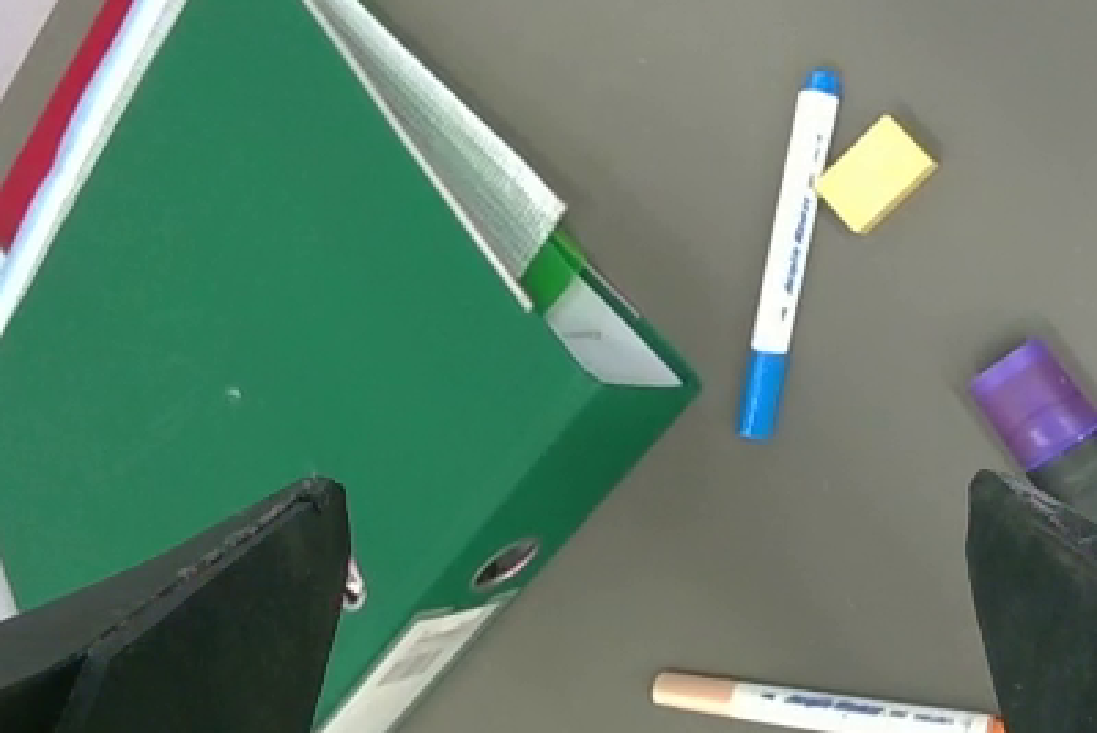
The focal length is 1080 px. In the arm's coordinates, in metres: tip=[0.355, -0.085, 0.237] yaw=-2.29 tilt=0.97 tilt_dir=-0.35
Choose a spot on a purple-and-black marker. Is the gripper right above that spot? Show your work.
Purple-and-black marker: pixel (1049, 424)
Spot straight below the gripper: (980, 428)
Offset right in the image ~ 0.024 m
Offset up in the image ~ 0.002 m
Image right, in the arm's axes = (cos(yaw), sin(yaw)) = (cos(-2.29), sin(-2.29)) = (-0.659, -0.752)
Image up, in the arm's axes = (-sin(yaw), cos(yaw)) = (0.752, -0.659)
Move = offset right * image right + offset up * image up = 0.024 * (-0.659, -0.752) + 0.002 * (0.752, -0.659) = (-0.014, -0.019) m
New position = tip + move = (0.355, -0.085) + (-0.014, -0.019) = (0.341, -0.104) m
Length of the move = sqrt((-0.014)**2 + (-0.019)**2) = 0.024 m
Lined up (within 0.02 m)? 0.024 >= 0.02, so no
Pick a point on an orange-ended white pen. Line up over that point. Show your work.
Orange-ended white pen: pixel (824, 712)
Spot straight below the gripper: (980, 428)
Offset right in the image ~ -0.050 m
Offset up in the image ~ -0.096 m
Image right, in the arm's axes = (cos(yaw), sin(yaw)) = (cos(-2.29), sin(-2.29)) = (-0.659, -0.752)
Image up, in the arm's axes = (-sin(yaw), cos(yaw)) = (0.752, -0.659)
Move = offset right * image right + offset up * image up = -0.050 * (-0.659, -0.752) + (-0.096) * (0.752, -0.659) = (-0.039, 0.101) m
New position = tip + move = (0.355, -0.085) + (-0.039, 0.101) = (0.316, 0.016) m
Length of the move = sqrt((-0.039)**2 + 0.101**2) = 0.108 m
Lined up before the move (within 0.02 m)? 0.108 >= 0.02, so no
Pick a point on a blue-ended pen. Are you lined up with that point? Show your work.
Blue-ended pen: pixel (815, 108)
Spot straight below the gripper: (980, 428)
Offset right in the image ~ -0.048 m
Offset up in the image ~ 0.104 m
Image right, in the arm's axes = (cos(yaw), sin(yaw)) = (cos(-2.29), sin(-2.29)) = (-0.659, -0.752)
Image up, in the arm's axes = (-sin(yaw), cos(yaw)) = (0.752, -0.659)
Move = offset right * image right + offset up * image up = -0.048 * (-0.659, -0.752) + 0.104 * (0.752, -0.659) = (0.110, -0.032) m
New position = tip + move = (0.355, -0.085) + (0.110, -0.032) = (0.465, -0.117) m
Length of the move = sqrt(0.110**2 + (-0.032)**2) = 0.115 m
Lined up (within 0.02 m)? 0.115 >= 0.02, so no
